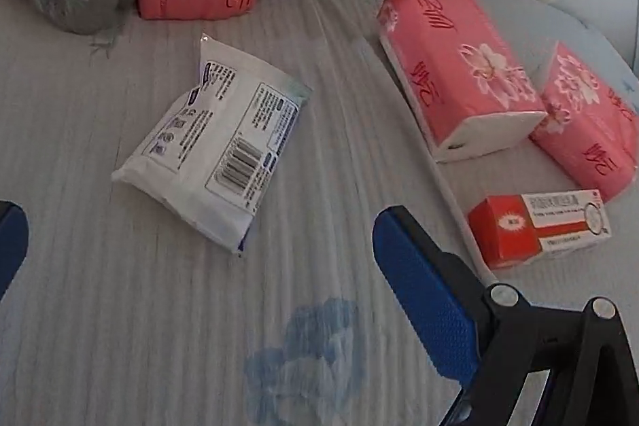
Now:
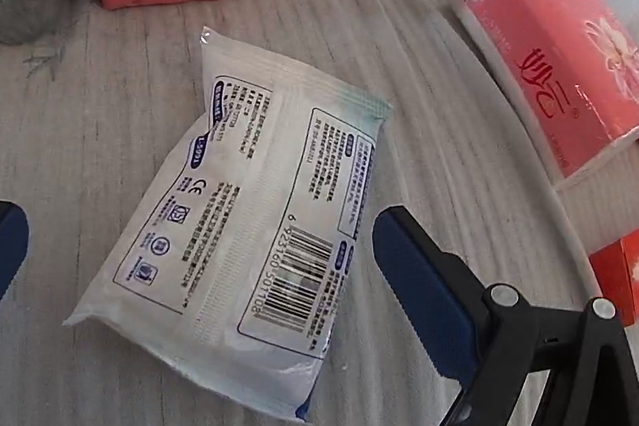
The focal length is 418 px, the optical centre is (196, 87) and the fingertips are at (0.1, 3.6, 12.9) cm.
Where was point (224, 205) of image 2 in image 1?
[203, 121]
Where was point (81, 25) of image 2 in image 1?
[127, 26]
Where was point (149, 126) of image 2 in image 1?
[166, 87]
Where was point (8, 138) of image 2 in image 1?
[77, 88]
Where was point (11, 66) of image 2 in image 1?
[79, 48]
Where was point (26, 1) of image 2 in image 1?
[95, 8]
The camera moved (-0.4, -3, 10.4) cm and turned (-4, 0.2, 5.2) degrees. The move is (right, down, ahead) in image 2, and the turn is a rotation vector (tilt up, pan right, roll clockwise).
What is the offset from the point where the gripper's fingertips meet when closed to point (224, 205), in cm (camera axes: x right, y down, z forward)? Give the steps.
Same point in image 1: (203, 121)
Lens distortion: small
Without the rotation = (203, 121) rotated by (4, -0.2, -5.2) degrees = (203, 91)
Parallax in y = 91 - 205 = -114 px
Pixels from centre = 91 - 87 = 4 px
Depth = (focal length * move down - pixels from centre * move ahead) / parallax = (418 * (-3) - 4 * 10.4) / (-114) = (-1254 - 41.6) / (-114) = -1295.6 / (-114) = 11.4 cm
Right of the camera = (x - centre x) * depth / focal length = (224 - 196) * 11.4 / 418 = 0.8 cm
Down from the camera = (y - centre y) * depth / focal length = (205 - 87) * 11.4 / 418 = 3.2 cm
From the fingertips = (right, down, depth) - fingertips = (0.8, 3.2, 11.4) - (0.1, 3.6, 12.9) = (0.7, -0.4, -1.5) cm
If I closed now, would that point be between the fingertips? yes
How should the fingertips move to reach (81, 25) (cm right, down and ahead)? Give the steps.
Same point in image 1: (127, 26)
Lens distortion: small
Without the rotation = (127, 26) rotated by (4, -0.2, -5.2) degrees = (118, 3)
Parallax in x = 118 - 81 = 37 px
Pixels from centre = 118 - 196 = -78 px
Depth = (focal length * move right - pixels from centre * move ahead) / parallax = (418 * (-0.4) - (-78) * 10.4) / 37 = (-167.2 - (-811.2)) / 37 = 644 / 37 = 17.4 cm
Right of the camera: about -4.9 cm
Down from the camera: about -2.7 cm
From the fingertips = (right, down, depth) - fingertips = (-4.9, -2.7, 17.4) - (0.1, 3.6, 12.9) = (-5.0, -6.3, 4.5) cm
If I closed now, would that point be between the fingertips? no
